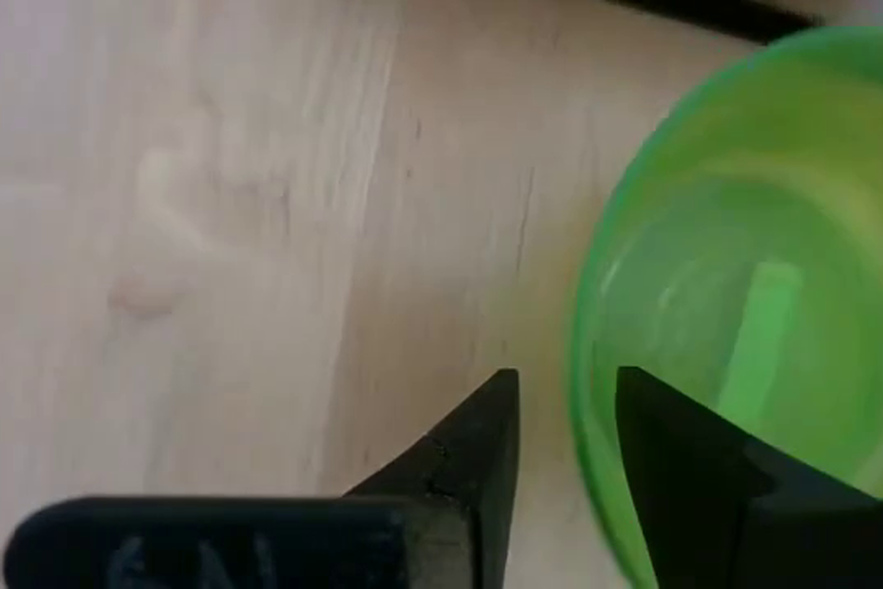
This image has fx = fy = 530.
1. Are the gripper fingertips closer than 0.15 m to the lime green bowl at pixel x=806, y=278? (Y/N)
Y
